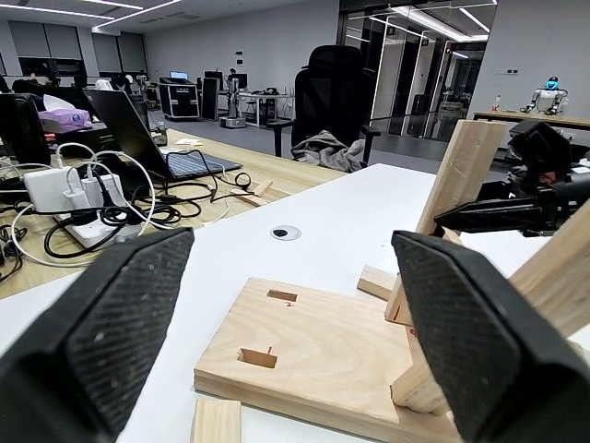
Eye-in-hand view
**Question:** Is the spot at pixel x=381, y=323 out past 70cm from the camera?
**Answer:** No

